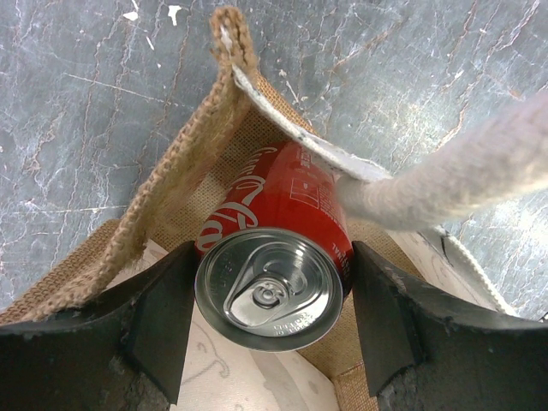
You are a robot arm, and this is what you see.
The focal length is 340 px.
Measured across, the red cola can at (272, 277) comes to 5.9cm.
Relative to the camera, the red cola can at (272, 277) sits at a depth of 11.8cm.
